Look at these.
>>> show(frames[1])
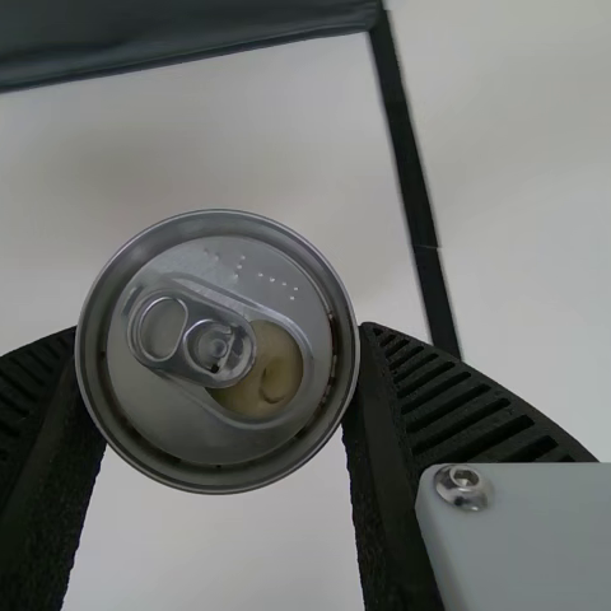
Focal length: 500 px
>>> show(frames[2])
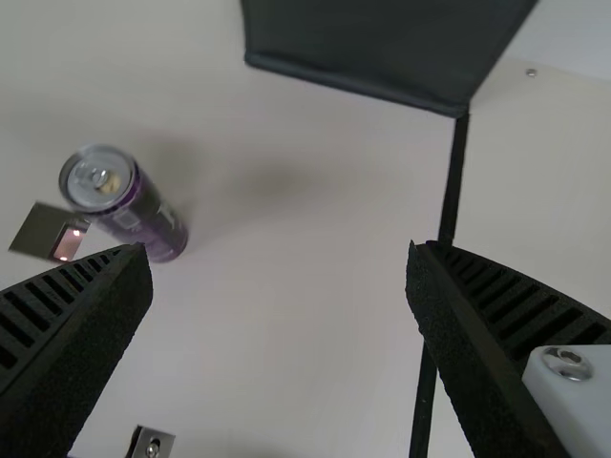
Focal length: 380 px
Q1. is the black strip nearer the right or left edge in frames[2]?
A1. Right

